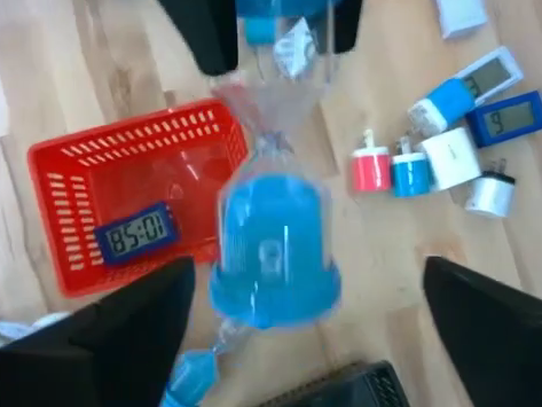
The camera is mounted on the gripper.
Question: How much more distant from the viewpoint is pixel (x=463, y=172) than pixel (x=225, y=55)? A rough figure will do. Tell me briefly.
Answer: The additional distance from the camera to pixel (x=463, y=172), beyond pixel (x=225, y=55), is 21 centimetres.

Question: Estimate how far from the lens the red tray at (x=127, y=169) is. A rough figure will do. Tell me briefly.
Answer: The distance from the camera to the red tray at (x=127, y=169) is 32 centimetres.

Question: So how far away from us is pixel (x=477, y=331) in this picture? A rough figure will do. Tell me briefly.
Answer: Measured from the camera, pixel (x=477, y=331) is 8 centimetres away.

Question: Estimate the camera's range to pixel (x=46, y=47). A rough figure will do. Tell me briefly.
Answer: Pixel (x=46, y=47) lies at roughly 33 centimetres from the camera.

